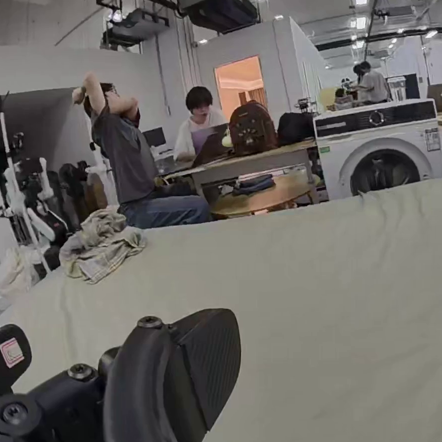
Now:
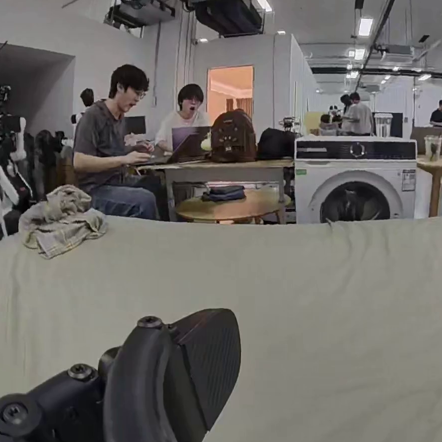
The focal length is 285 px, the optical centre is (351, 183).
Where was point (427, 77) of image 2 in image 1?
[433, 33]
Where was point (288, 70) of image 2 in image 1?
[293, 53]
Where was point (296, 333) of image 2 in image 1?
[342, 309]
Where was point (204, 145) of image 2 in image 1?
[225, 142]
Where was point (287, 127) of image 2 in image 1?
[303, 108]
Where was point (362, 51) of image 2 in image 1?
[363, 20]
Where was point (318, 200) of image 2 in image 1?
[347, 175]
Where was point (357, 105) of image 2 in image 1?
[369, 73]
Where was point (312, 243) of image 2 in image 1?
[345, 219]
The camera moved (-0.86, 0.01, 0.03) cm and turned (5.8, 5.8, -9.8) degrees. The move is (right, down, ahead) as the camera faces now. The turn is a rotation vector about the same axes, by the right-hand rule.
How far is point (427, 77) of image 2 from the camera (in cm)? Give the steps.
In image 1: (433, 33)
Lens distortion: too large to triangulate
Estimated depth: about 788.5 cm
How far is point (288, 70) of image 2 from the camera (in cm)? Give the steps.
In image 1: (293, 53)
Lens distortion: too large to triangulate
Estimated depth: about 587.0 cm
